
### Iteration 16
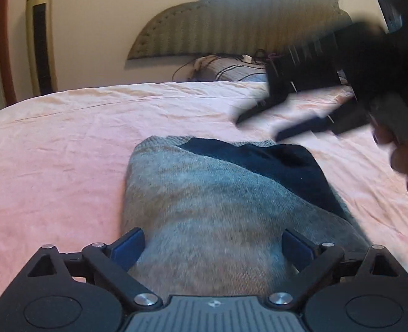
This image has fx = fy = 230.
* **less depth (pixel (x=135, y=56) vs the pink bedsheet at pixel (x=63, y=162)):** the pink bedsheet at pixel (x=63, y=162)
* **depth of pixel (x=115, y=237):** 17.7cm

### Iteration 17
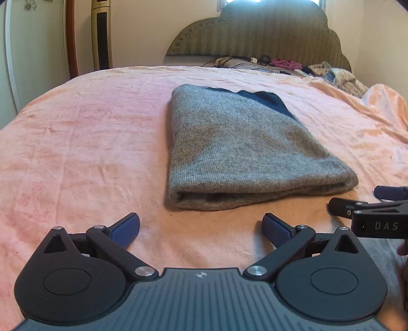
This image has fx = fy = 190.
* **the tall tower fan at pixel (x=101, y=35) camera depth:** 84.1cm
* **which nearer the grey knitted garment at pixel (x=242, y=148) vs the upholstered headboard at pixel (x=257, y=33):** the grey knitted garment
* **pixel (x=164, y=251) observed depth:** 12.3cm
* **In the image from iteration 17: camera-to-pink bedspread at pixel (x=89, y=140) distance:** 22.6cm
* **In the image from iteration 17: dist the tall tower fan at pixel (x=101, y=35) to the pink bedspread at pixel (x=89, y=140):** 110.2cm
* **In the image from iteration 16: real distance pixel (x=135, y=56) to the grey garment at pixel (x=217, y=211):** 119.6cm
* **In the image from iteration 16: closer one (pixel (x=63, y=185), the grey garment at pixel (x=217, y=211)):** the grey garment at pixel (x=217, y=211)
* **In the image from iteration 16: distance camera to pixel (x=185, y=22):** 107.7cm
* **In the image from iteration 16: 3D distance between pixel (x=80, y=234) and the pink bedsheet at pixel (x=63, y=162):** 13.1cm
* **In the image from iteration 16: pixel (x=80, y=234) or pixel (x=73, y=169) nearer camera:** pixel (x=80, y=234)
